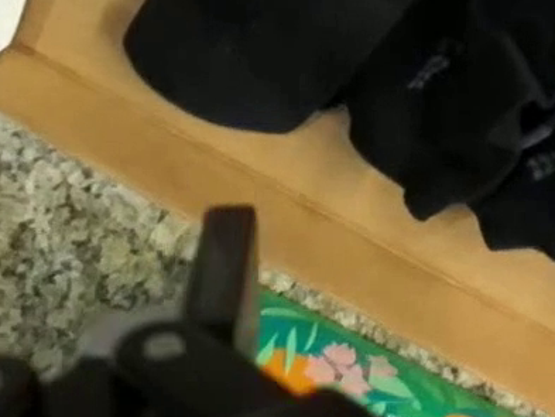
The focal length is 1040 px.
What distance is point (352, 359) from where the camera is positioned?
462 mm

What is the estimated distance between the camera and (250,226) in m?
0.148

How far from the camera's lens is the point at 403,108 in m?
0.396

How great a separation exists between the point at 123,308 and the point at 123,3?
160 mm

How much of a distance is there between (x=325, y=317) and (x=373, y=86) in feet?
0.415

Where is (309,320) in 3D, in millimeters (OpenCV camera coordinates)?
(15, 50, 470)

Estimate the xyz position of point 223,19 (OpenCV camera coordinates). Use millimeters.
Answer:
(-20, -70, 382)

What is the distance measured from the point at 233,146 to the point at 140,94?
0.146 feet

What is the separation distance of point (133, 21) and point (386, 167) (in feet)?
0.379

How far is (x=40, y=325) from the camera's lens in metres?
0.526

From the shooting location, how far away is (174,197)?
17.06 inches

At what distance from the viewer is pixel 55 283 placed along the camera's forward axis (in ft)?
1.670

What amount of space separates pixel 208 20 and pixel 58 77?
3.23 inches

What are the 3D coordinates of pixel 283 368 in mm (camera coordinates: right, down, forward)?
(3, 68, 446)

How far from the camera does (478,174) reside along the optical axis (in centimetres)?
39.3

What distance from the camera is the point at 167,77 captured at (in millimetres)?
408

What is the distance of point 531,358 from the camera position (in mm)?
455

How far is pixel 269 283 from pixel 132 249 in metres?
0.066
